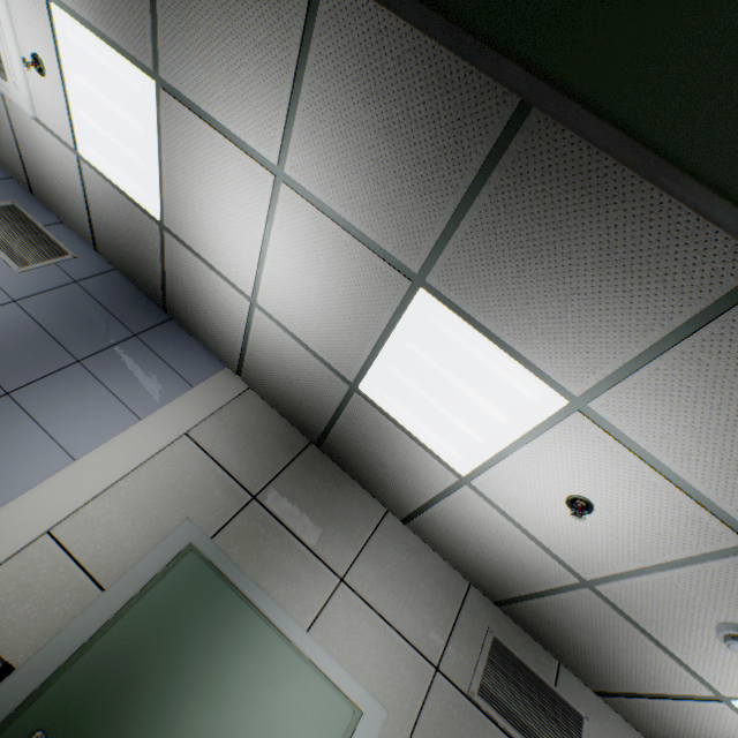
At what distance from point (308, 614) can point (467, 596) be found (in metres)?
1.35

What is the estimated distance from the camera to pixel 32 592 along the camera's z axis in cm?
214

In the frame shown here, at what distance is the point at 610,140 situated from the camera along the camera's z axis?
378 mm

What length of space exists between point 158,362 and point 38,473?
1.16 metres

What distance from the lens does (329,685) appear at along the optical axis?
2385 mm

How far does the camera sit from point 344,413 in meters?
2.88

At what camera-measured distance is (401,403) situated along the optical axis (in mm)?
2477

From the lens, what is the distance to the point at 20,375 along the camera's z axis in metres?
2.81

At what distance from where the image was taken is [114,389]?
301 centimetres

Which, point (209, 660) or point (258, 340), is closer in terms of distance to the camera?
point (209, 660)

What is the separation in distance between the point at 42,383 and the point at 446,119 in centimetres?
332

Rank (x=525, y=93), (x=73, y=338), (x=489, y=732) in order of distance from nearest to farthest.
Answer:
1. (x=525, y=93)
2. (x=489, y=732)
3. (x=73, y=338)

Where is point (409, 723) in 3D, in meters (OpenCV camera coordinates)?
(0.27, 2.34, 2.43)

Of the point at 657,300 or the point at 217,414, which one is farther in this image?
the point at 217,414

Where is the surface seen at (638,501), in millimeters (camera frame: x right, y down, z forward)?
(1390, 681, 1904)

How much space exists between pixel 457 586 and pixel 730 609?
173 centimetres

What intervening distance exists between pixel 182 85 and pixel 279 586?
3241 mm

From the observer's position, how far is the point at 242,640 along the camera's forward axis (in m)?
2.36

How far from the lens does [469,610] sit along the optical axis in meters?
3.02

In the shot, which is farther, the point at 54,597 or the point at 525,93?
the point at 54,597

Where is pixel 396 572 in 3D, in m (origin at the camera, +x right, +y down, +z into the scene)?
(0.22, 1.64, 2.98)

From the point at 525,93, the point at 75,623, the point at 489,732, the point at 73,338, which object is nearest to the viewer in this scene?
the point at 525,93

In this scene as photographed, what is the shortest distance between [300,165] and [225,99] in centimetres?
57
